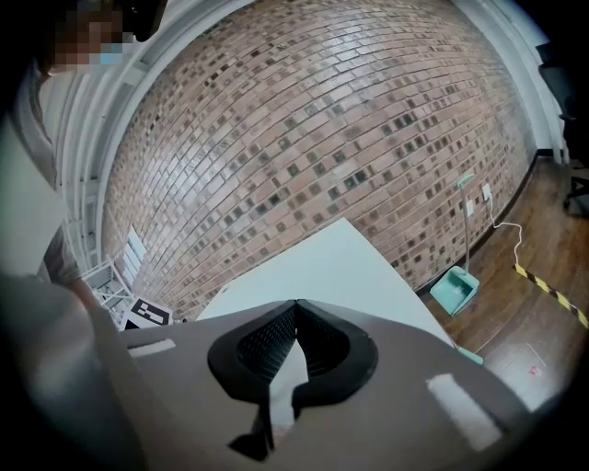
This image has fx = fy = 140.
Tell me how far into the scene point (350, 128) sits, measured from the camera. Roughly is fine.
19 in
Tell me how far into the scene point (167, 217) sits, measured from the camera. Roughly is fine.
28 in
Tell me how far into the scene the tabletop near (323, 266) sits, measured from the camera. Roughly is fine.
14 in
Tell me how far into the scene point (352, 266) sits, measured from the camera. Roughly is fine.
11 in
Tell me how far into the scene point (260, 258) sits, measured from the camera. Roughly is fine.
27 in
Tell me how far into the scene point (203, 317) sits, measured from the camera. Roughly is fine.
20 in
